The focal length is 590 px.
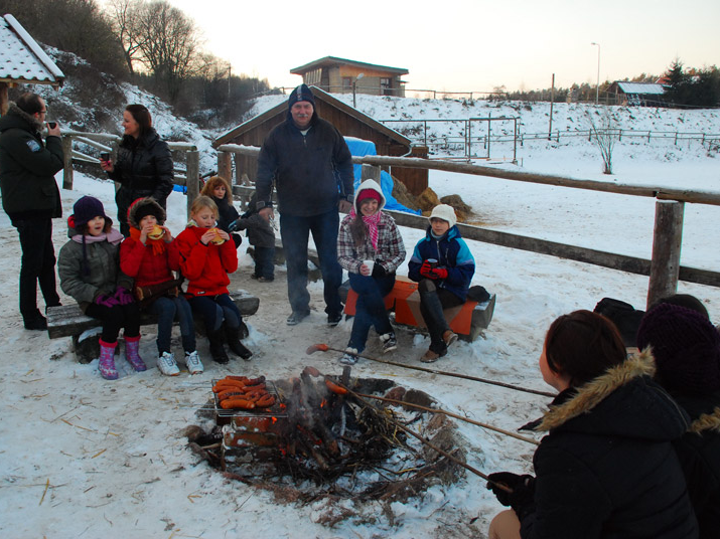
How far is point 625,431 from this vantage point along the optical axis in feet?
5.26

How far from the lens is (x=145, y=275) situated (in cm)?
422

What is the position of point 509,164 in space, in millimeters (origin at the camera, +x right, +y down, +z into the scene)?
(7444, -5260, 29590)

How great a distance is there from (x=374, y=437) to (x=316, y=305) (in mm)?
2708

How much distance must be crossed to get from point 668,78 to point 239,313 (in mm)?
60068

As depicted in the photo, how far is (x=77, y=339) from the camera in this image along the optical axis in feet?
13.3

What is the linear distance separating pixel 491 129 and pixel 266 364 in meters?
39.7

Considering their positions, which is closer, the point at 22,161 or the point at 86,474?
the point at 86,474

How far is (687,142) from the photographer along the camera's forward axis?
39.2 m

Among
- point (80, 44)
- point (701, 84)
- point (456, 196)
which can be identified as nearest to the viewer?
point (456, 196)

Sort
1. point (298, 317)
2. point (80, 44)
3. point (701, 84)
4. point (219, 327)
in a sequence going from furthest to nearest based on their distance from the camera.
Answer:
point (701, 84) > point (80, 44) > point (298, 317) > point (219, 327)

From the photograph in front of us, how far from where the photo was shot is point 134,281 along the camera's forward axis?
420cm

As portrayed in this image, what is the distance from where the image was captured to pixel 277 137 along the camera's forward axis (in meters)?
5.10

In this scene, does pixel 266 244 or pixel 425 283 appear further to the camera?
pixel 266 244

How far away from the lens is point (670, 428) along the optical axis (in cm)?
160

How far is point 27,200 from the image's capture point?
176 inches

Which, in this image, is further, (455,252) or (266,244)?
(266,244)

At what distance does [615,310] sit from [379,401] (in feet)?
4.95

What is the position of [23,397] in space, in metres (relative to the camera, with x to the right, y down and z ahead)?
(-2.07, 0.79, 3.58)

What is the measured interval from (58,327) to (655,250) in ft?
14.1

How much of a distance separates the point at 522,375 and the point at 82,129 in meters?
23.1

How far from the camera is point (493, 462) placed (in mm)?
3040

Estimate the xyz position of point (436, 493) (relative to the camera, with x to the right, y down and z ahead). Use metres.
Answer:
(0.35, 1.04, 2.73)
